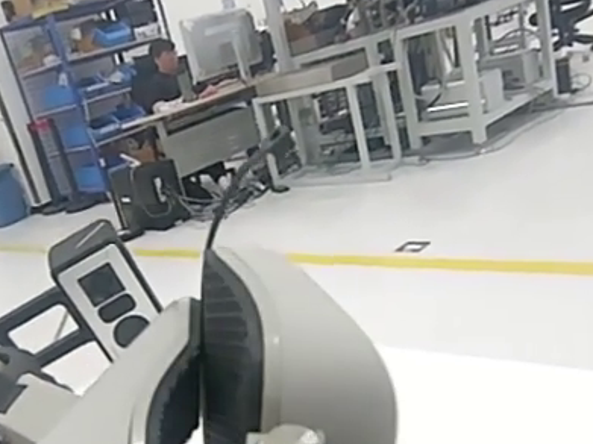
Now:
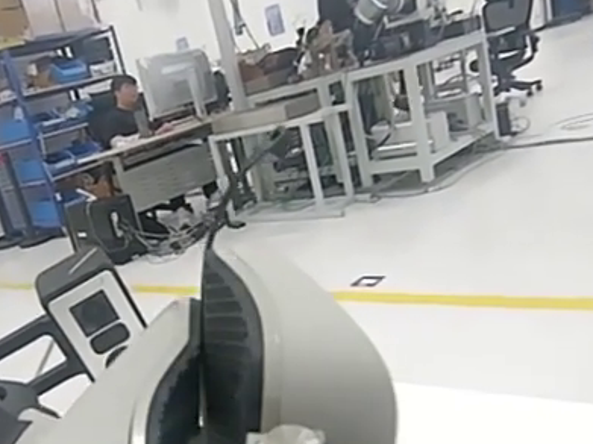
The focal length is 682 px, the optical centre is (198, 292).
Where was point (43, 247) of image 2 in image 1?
[88, 212]
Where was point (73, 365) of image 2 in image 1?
[84, 334]
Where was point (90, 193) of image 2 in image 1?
[133, 158]
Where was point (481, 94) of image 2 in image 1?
[539, 50]
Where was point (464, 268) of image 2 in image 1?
[516, 233]
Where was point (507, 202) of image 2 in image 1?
[564, 164]
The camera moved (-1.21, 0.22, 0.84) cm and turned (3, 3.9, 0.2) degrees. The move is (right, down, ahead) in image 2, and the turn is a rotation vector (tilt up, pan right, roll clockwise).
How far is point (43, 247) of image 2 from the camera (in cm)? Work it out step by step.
Match in image 1: (88, 212)
Lens distortion: small
With the camera's turn undone = (88, 212) rotated by (-3, -3.9, -0.2) degrees = (40, 248)
Parallax in x = 40 - 43 = -3 px, too small to triangulate
Depth: about 471.0 cm
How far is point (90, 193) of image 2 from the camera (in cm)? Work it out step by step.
Match in image 1: (133, 158)
Lens distortion: small
With the camera's turn undone = (133, 158) rotated by (-3, -3.9, -0.2) degrees = (86, 194)
Parallax in x = 86 - 90 = -4 px, too small to triangulate
Depth: about 419.1 cm
